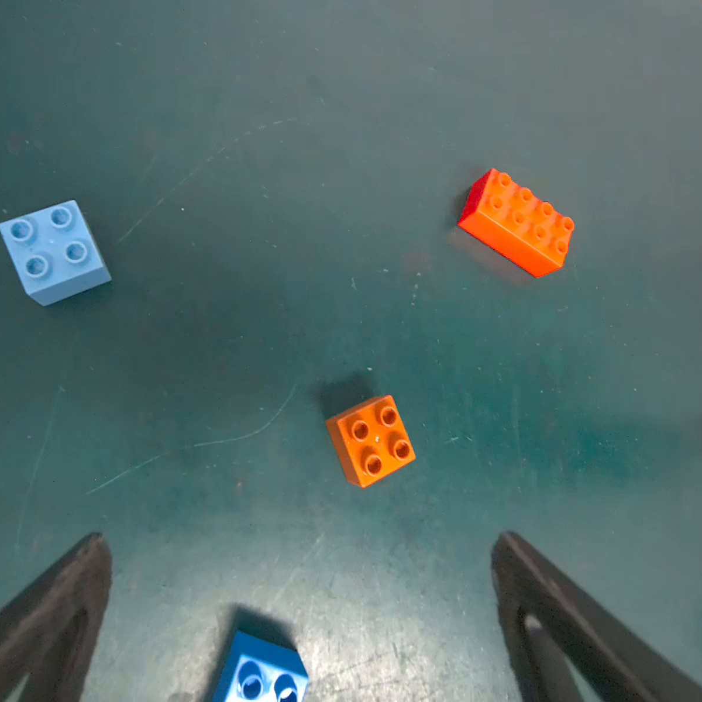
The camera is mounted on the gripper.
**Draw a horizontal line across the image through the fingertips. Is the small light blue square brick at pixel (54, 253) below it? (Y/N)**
N

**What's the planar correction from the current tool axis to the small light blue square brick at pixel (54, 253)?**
left 108 millimeters and up 43 millimeters

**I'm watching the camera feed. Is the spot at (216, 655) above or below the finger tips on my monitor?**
below

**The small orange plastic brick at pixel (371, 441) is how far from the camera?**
185 millimeters

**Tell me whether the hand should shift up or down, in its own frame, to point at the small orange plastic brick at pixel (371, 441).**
down

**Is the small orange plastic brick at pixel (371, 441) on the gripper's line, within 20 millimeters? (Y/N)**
N

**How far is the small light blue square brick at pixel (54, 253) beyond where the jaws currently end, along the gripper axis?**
107 millimeters

